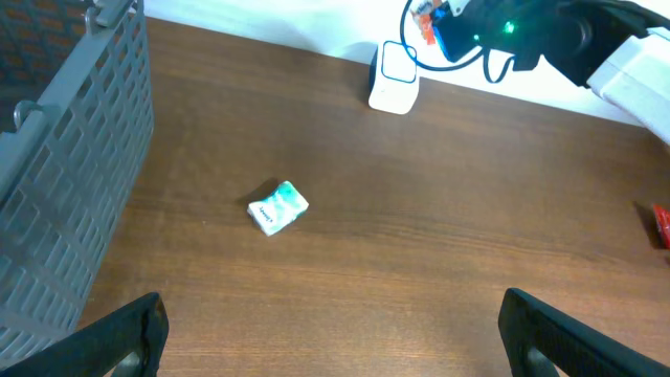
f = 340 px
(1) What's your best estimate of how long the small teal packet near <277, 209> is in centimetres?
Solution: A ruler laid along the small teal packet near <277, 209> would read about 7.4 centimetres.
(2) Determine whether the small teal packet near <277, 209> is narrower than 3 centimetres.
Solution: No
